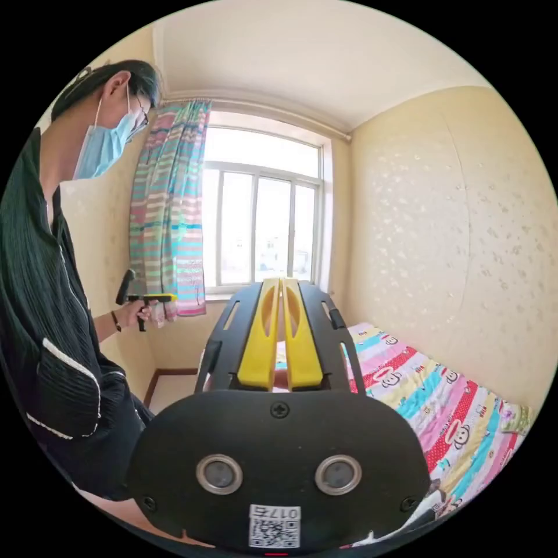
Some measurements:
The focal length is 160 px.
(1) For my depth test, please say which of pixel (x=206, y=241) and pixel (x=382, y=357) is the farther object.
Solution: pixel (x=206, y=241)
(2) Estimate the distance between the camera and pixel (x=293, y=160). Give it in feet.
Solution: roughly 5.2 feet
(3) Tell me if pixel (x=421, y=310) is nearer to the camera than 2 feet. Answer yes or no.
Solution: no
(4) Can you tell me which is farther away, pixel (x=229, y=215) or pixel (x=199, y=278)?
Solution: pixel (x=229, y=215)
(5) Distance of pixel (x=382, y=308) from the lens, in feet?
Solution: roughly 4.5 feet
(6) How far off is pixel (x=206, y=241) from pixel (x=382, y=308), in feet?
Solution: roughly 5.9 feet
